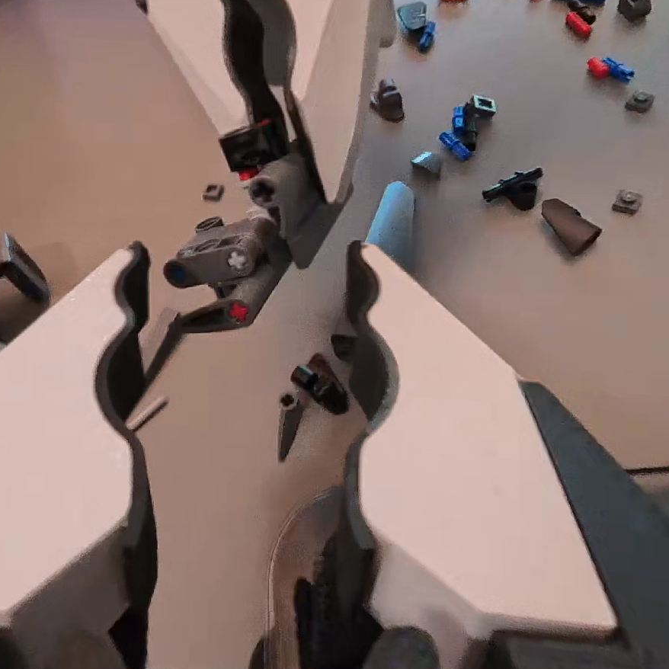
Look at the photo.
Prompt: Please report the distance between the lens and pixel <81, 112>.
Response: Approx. 31.9 centimeters.

Prompt: I want to know how far pixel <5, 408> is from the camera.
Response: Approx. 8.1 centimeters.

Prompt: Which has more distance from the camera: pixel <44, 506> or pixel <488, 297>?
Response: Pixel <488, 297>.

Prompt: Give me the depth of pixel <8, 302>.
Response: Approx. 25.8 centimeters.

Prompt: What's the camera's distance to pixel <427, 276>?
Response: Approx. 24.0 centimeters.

Prompt: distance from pixel <427, 276> to pixel <488, 297>?
Response: Approx. 2.3 centimeters.

Prompt: dist pixel <5, 408> to pixel <81, 112>?
Response: Approx. 28.9 centimeters.

